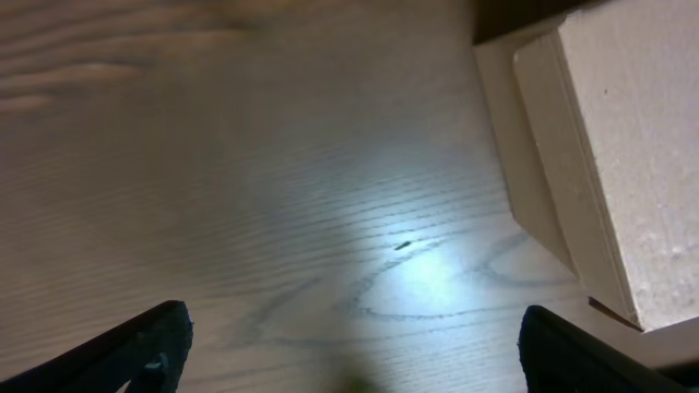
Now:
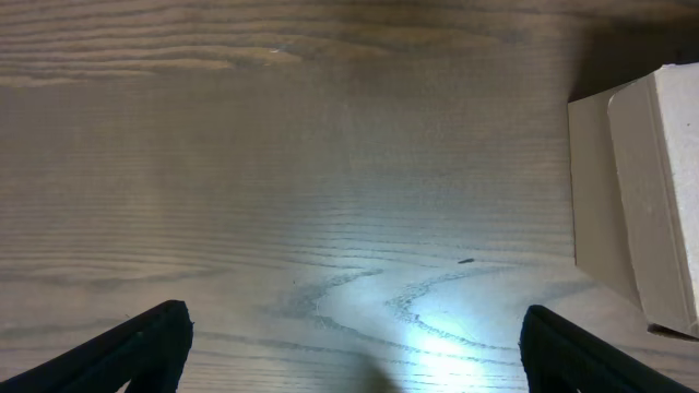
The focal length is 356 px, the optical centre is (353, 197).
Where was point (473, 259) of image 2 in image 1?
[410, 241]
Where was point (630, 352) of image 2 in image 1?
[577, 281]
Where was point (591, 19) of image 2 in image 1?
out of view
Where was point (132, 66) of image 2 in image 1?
out of view
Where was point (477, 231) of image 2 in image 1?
[407, 213]
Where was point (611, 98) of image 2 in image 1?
[515, 55]
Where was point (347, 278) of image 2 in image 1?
[286, 296]
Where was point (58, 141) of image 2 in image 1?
out of view
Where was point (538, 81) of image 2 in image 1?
[435, 26]
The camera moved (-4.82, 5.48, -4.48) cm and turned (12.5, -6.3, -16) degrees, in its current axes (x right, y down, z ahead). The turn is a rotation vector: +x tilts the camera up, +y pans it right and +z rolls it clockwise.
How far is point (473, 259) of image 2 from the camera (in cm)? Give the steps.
Match in image 1: (410, 241)
Lens distortion: small
Without the rotation = (410, 241) rotated by (-12.5, 6.3, 16) degrees = (428, 346)
Disparity in y = 346 - 259 = 87 px
Pixels from centre = 346 - 197 = 149 px
Depth = (focal length * move down - pixels from centre * move ahead) / disparity = (356 * 5.48 - 149 * (-4.48)) / 87 = (1950.88 - (-667.52)) / 87 = 2618.4 / 87 = 30.1 cm
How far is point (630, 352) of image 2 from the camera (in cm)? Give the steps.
Match in image 1: (577, 281)
Lens distortion: small
Without the rotation = (577, 281) rotated by (-12.5, 6.3, 16) degrees = (613, 458)
Disparity in y = 458 - 352 = 106 px
Pixels from centre = 458 - 197 = 261 px
Depth = (focal length * move down - pixels from centre * move ahead) / disparity = (356 * 5.48 - 261 * (-4.48)) / 106 = (1950.88 - (-1169.28)) / 106 = 3120.16 / 106 = 29.4 cm
